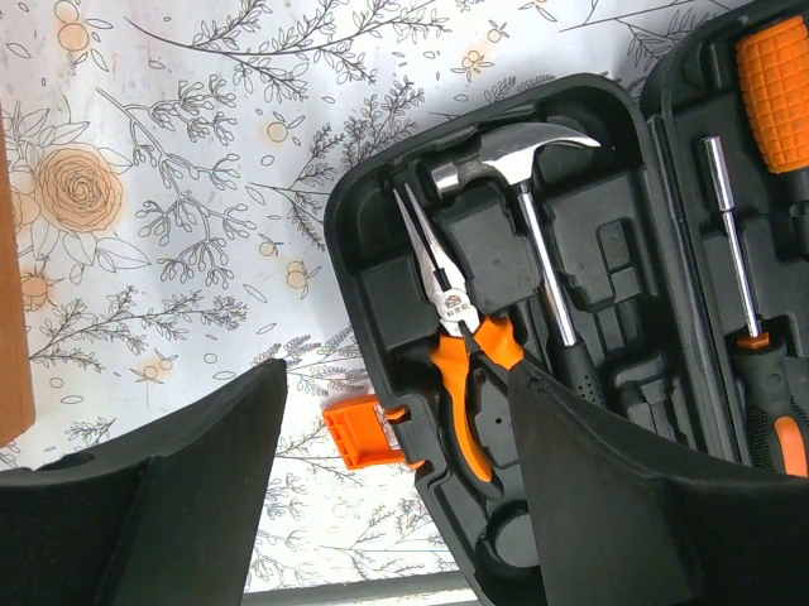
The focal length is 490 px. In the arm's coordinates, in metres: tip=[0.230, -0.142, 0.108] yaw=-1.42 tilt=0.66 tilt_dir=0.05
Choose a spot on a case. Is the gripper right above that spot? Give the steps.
Case: at (627, 207)
Going straight down, the gripper lands at: (385, 315)
Gap right in the image ≈ 0.107 m
Gap up in the image ≈ 0.047 m
Image right, in the arm's axes = (cos(yaw), sin(yaw)) = (cos(-1.42), sin(-1.42)) = (0.150, -0.989)
Image up, in the arm's axes = (-sin(yaw), cos(yaw)) = (0.989, 0.150)
Move = gap right · image right + gap up · image up = 0.107 · (0.150, -0.989) + 0.047 · (0.989, 0.150) = (0.063, -0.099) m
Goal = tip + move = (0.230, -0.142) + (0.063, -0.099) = (0.293, -0.241) m
Distance to move = √(0.063² + (-0.099)²) = 0.117 m
Lined up (within 0.02 m)? 0.117 ≥ 0.02, so no
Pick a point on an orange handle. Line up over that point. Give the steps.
Orange handle: at (450, 356)
Going straight down, the gripper lands at: (385, 315)
Gap right in the image ≈ 0.031 m
Gap up in the image ≈ -0.021 m
Image right, in the arm's axes = (cos(yaw), sin(yaw)) = (cos(-1.42), sin(-1.42)) = (0.150, -0.989)
Image up, in the arm's axes = (-sin(yaw), cos(yaw)) = (0.989, 0.150)
Move = gap right · image right + gap up · image up = 0.031 · (0.150, -0.989) + (-0.021) · (0.989, 0.150) = (-0.016, -0.034) m
Goal = tip + move = (0.230, -0.142) + (-0.016, -0.034) = (0.214, -0.176) m
Distance to move = √((-0.016)² + (-0.034)²) = 0.038 m
Already lined up (within 0.02 m)? 0.038 ≥ 0.02, so no
